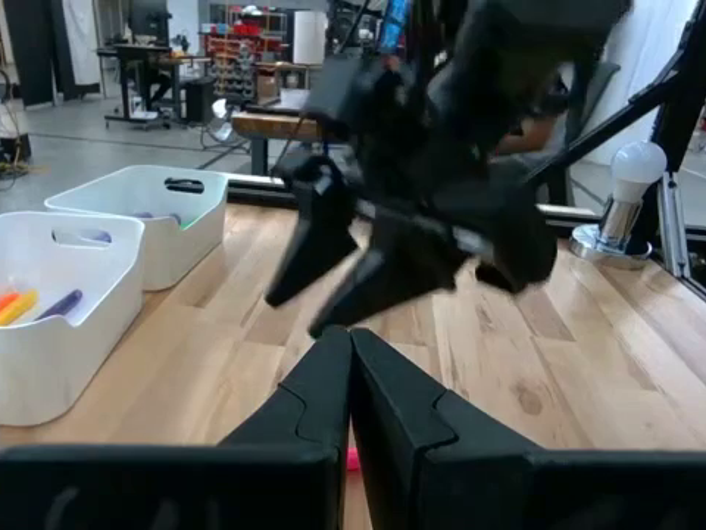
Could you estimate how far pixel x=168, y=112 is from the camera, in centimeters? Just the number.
464.0
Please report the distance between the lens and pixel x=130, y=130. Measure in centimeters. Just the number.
453.6
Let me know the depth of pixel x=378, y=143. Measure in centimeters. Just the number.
24.7
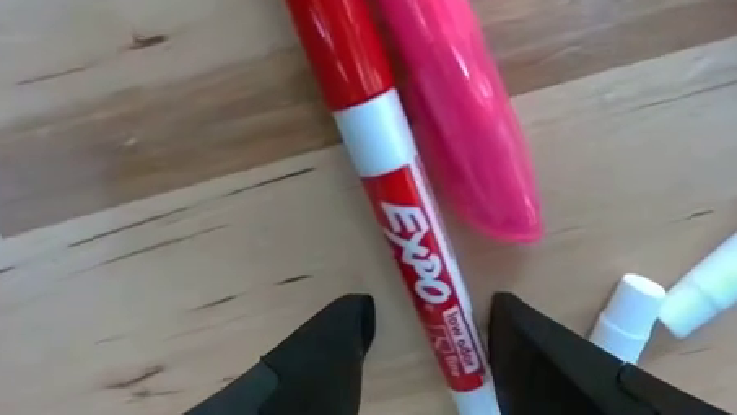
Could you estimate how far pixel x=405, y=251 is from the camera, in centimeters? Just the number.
9.2
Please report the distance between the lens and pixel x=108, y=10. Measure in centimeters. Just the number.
8.4
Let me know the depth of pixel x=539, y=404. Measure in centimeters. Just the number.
7.7
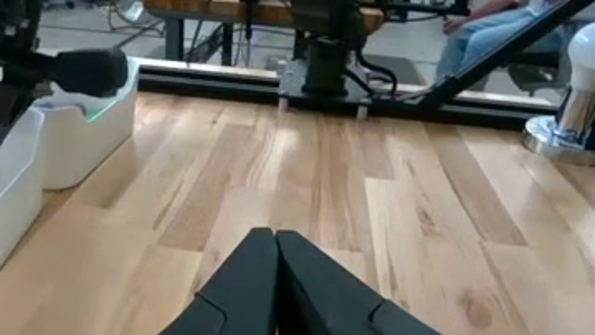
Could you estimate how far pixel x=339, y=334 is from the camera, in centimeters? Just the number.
6.8
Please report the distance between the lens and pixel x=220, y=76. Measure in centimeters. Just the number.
78.0
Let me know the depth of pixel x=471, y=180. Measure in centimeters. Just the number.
58.3
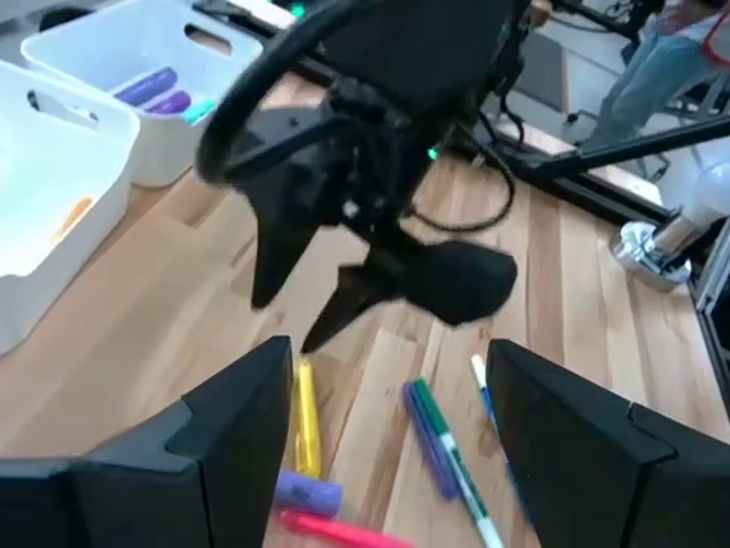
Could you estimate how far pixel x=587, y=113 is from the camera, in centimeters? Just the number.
317.0
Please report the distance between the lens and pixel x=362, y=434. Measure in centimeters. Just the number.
34.9
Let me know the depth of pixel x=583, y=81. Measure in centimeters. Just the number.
350.3
